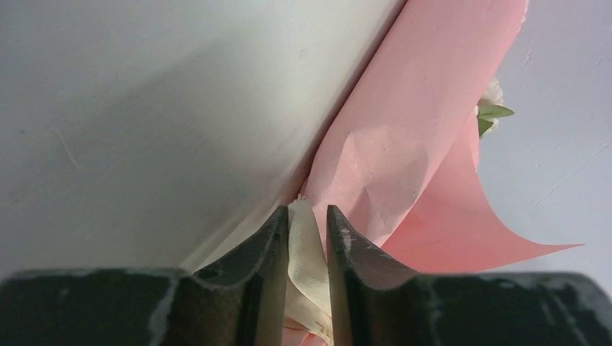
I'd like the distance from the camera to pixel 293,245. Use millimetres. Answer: 141
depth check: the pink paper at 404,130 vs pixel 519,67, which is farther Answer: pixel 519,67
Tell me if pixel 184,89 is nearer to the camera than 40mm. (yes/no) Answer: No.
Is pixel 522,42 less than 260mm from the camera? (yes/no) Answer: No.
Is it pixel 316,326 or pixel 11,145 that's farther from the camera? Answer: pixel 316,326
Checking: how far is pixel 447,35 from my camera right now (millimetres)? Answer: 170
